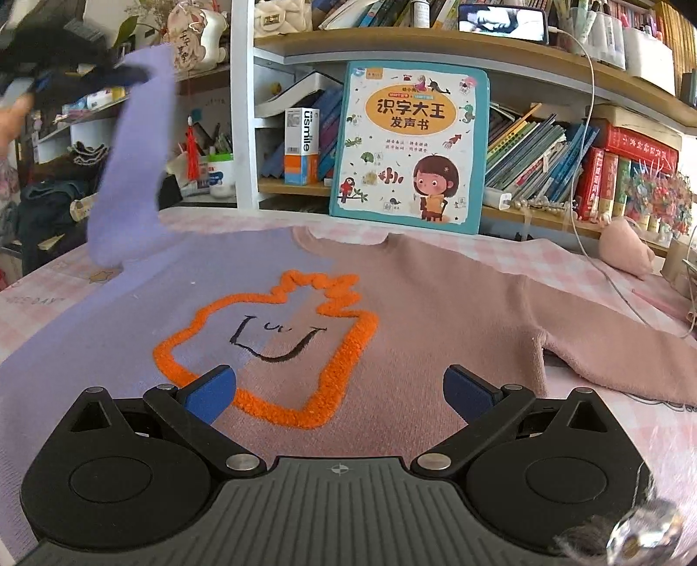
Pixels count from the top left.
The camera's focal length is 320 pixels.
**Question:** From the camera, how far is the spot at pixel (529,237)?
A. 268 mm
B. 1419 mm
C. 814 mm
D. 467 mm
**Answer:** D

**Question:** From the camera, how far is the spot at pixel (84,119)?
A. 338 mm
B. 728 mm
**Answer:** B

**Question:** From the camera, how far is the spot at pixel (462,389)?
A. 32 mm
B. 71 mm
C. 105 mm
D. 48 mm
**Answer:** C

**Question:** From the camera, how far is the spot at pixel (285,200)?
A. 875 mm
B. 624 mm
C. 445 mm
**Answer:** B

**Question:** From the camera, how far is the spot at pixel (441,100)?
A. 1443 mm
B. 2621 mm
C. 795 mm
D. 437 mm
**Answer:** D

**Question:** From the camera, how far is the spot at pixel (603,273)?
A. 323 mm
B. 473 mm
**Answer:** A

